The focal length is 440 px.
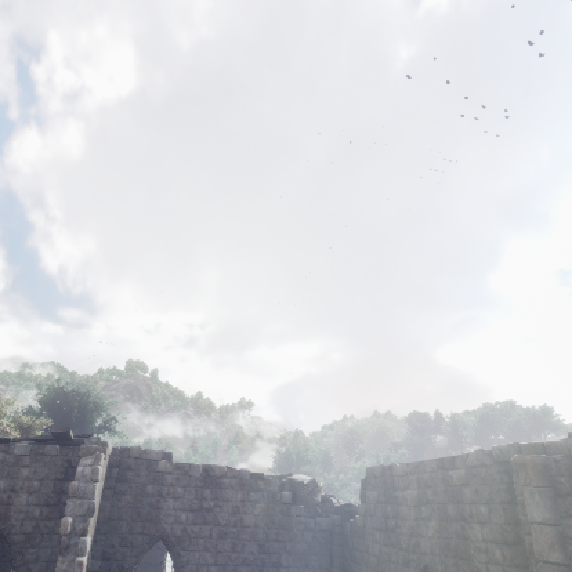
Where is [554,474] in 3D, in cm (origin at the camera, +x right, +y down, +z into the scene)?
(510, 373, 910)

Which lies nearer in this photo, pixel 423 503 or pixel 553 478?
pixel 553 478

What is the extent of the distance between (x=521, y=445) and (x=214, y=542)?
35.3ft

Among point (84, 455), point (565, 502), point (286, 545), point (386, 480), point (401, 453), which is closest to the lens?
point (565, 502)

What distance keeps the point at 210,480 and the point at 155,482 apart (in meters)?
2.08

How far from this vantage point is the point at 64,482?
1415 centimetres

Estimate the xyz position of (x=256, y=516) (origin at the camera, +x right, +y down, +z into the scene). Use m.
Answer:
(-1.20, 8.75, 16.02)

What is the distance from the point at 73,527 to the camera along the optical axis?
988 cm

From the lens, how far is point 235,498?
52.7ft

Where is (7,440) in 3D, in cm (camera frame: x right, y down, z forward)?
(-1009, 564, 1439)

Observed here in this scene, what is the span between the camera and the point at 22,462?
14.0 metres

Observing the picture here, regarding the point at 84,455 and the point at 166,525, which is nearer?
the point at 84,455

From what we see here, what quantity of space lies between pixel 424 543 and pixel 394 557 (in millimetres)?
1669

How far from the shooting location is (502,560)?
10.2 m

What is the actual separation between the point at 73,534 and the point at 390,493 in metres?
9.52

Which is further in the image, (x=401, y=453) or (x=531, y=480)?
(x=401, y=453)

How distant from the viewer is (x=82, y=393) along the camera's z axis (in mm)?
39449

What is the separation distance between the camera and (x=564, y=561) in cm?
851

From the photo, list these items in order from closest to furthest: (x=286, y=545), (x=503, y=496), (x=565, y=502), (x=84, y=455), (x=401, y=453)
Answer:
1. (x=565, y=502)
2. (x=503, y=496)
3. (x=84, y=455)
4. (x=286, y=545)
5. (x=401, y=453)

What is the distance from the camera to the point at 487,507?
426 inches

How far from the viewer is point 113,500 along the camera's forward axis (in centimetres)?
1446

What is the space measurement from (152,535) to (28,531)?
163 inches

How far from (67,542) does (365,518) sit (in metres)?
9.96
